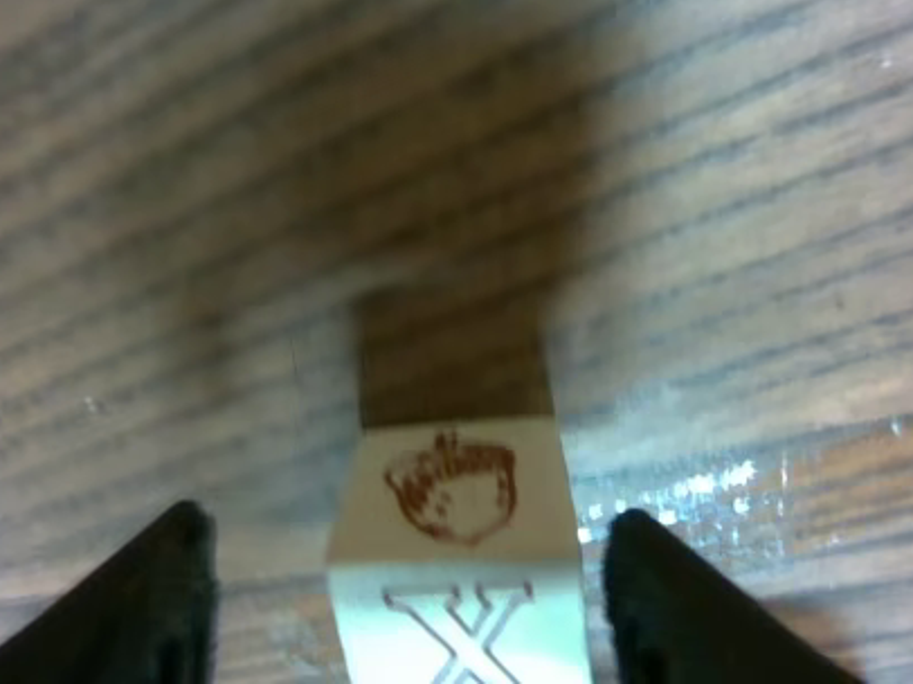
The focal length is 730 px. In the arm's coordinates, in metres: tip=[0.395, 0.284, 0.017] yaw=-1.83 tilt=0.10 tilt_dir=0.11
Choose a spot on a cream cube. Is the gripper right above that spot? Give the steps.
Cream cube: at (457, 581)
Going straight down, the gripper lands at: (425, 543)
Gap right in the image ≈ 0.004 m
Gap up in the image ≈ 0.003 m
Image right, in the arm's axes = (cos(yaw), sin(yaw)) = (cos(-1.83), sin(-1.83)) = (-0.256, -0.967)
Image up, in the arm's axes = (-sin(yaw), cos(yaw)) = (0.967, -0.256)
Move = gap right × image right + gap up × image up = 0.004 × (-0.256, -0.967) + 0.003 × (0.967, -0.256) = (0.002, -0.005) m
Goal = tip + move = (0.395, 0.284) + (0.002, -0.005) = (0.397, 0.279) m
Length of the move = √(0.002² + (-0.005)²) = 0.005 m
Lined up (within 0.02 m)? 0.005 < 0.02, so yes
